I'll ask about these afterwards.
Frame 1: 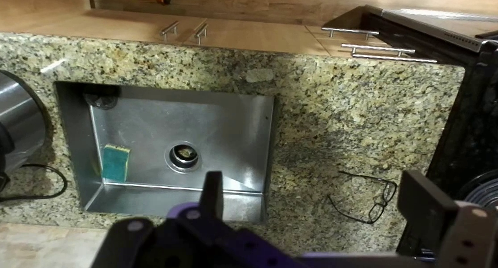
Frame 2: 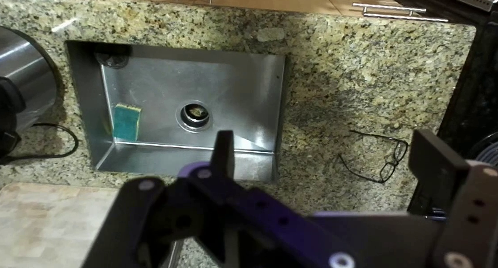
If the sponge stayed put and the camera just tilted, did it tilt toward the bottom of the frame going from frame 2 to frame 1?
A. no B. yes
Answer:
A
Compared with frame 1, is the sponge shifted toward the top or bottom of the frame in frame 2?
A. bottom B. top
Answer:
B
